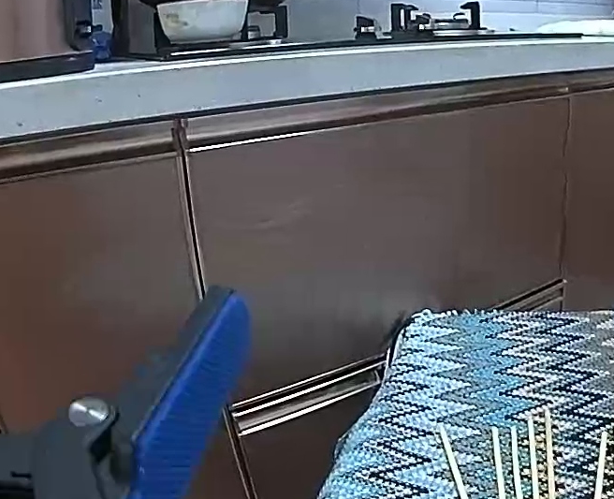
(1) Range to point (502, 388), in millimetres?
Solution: 573 millimetres
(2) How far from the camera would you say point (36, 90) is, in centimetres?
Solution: 45.1 centimetres
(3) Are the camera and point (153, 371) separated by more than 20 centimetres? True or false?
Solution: False
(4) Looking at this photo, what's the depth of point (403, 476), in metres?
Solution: 0.478 metres
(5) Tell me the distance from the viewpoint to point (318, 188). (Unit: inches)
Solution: 24.3 inches
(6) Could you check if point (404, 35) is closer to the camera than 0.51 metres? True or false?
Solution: False
